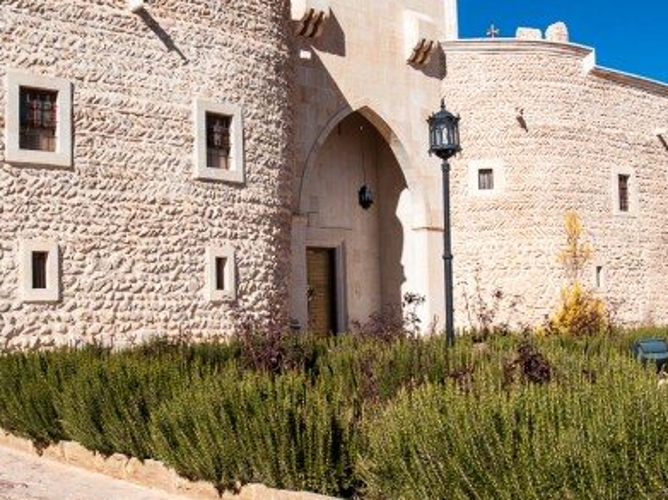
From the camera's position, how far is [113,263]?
14.7 m

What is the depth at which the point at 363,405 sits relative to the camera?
6458 millimetres

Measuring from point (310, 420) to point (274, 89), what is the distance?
12.3 meters

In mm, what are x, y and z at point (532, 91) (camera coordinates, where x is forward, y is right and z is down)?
(21873, 4641, -3714)

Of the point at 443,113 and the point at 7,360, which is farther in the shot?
the point at 443,113

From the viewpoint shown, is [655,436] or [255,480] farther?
[255,480]

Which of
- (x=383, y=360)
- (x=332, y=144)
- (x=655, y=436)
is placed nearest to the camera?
(x=655, y=436)

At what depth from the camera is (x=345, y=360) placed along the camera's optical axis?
340 inches

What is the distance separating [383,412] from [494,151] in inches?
661

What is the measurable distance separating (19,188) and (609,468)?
11.7m

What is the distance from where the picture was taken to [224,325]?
15.9 meters

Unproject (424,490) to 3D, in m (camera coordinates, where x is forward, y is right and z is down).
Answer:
(4.46, 0.44, 1.17)

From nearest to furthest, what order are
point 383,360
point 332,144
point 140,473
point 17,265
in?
point 140,473 → point 383,360 → point 17,265 → point 332,144

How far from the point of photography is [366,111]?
1986 cm

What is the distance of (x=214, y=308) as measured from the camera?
1585 cm

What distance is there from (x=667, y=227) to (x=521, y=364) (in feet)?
63.9

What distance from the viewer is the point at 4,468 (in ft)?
22.3

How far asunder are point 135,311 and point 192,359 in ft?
19.2

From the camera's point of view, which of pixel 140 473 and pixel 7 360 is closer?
pixel 140 473

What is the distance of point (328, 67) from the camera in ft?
62.8

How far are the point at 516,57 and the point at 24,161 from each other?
12.3m

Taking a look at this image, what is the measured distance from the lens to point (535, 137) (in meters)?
21.7

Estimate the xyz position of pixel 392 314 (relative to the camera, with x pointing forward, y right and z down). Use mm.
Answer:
(17550, 1103, 1237)
